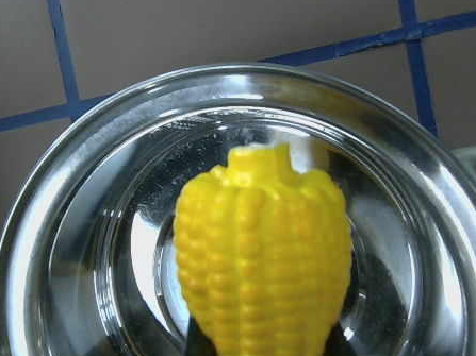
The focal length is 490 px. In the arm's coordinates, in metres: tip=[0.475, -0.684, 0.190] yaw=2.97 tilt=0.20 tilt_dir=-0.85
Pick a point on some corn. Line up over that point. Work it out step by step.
Corn: at (261, 229)
Going straight down, the gripper lands at: (261, 336)
Gap right in the picture: about 0.004 m
Gap up in the picture: about 0.039 m
Picture right, in the arm's axes = (cos(yaw), sin(yaw)) = (cos(2.97), sin(2.97)) = (-0.985, 0.171)
Picture up, in the arm's axes = (-sin(yaw), cos(yaw)) = (-0.171, -0.985)
Move = gap right * picture right + gap up * picture up = 0.004 * (-0.985, 0.171) + 0.039 * (-0.171, -0.985) = (-0.011, -0.038) m
Target = tip + move = (0.475, -0.684) + (-0.011, -0.038) = (0.464, -0.722) m
Distance to move = sqrt((-0.011)^2 + (-0.038)^2) = 0.040 m
Lined up before the move (within 0.02 m)? 0.040 >= 0.02, so no
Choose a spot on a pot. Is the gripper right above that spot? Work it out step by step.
Pot: at (439, 295)
Going straight down, the gripper lands at: (261, 336)
Gap right in the picture: about 0.076 m
Gap up in the picture: about -0.006 m (measured parallel to the ground, though from here the point appears above the landing spot)
Picture right, in the arm's axes = (cos(yaw), sin(yaw)) = (cos(2.97), sin(2.97)) = (-0.985, 0.171)
Picture up, in the arm's axes = (-sin(yaw), cos(yaw)) = (-0.171, -0.985)
Move = gap right * picture right + gap up * picture up = 0.076 * (-0.985, 0.171) + (-0.006) * (-0.171, -0.985) = (-0.074, 0.019) m
Target = tip + move = (0.475, -0.684) + (-0.074, 0.019) = (0.401, -0.665) m
Distance to move = sqrt((-0.074)^2 + 0.019^2) = 0.076 m
Lined up (within 0.02 m)? 0.076 >= 0.02, so no
